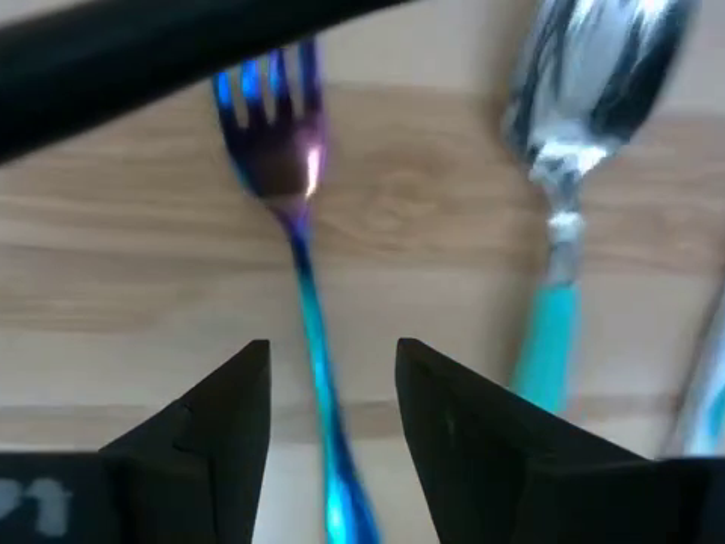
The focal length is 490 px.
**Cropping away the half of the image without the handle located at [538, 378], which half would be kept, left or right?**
Right

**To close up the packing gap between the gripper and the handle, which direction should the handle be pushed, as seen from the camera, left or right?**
Left

